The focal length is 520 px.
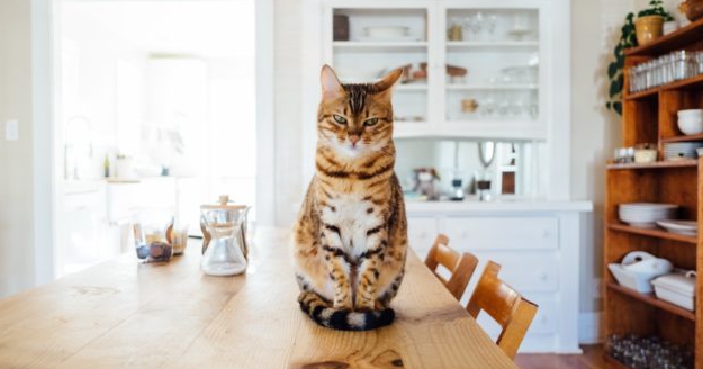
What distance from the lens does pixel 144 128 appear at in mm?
6348

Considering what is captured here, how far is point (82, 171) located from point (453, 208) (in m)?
3.66

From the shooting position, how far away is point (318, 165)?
0.84 meters

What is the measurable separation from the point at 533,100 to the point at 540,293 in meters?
1.12

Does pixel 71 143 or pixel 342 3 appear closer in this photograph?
pixel 342 3

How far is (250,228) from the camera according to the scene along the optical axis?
5.25 ft

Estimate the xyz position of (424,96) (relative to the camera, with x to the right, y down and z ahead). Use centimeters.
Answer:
(44, -53, 310)

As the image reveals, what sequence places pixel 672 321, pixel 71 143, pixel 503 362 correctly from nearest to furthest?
1. pixel 503 362
2. pixel 672 321
3. pixel 71 143

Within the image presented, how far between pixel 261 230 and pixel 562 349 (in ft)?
6.19

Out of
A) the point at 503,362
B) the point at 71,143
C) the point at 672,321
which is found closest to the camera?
the point at 503,362

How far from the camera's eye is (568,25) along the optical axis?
9.77 feet

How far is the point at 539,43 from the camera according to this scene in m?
3.04

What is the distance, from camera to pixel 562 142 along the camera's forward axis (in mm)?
3006

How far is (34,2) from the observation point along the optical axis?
118 inches

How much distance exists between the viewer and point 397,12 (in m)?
3.12

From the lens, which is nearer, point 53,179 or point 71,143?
point 53,179

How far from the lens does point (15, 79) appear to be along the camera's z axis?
9.86 ft

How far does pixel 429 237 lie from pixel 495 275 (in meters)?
1.70

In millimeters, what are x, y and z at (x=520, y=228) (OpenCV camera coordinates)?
(931, 245, 2841)

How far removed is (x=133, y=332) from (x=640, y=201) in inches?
109

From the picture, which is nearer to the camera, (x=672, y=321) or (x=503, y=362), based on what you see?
(x=503, y=362)

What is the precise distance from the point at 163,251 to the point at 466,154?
7.41 ft

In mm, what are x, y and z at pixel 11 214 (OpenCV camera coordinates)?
(-1988, 175, 3022)
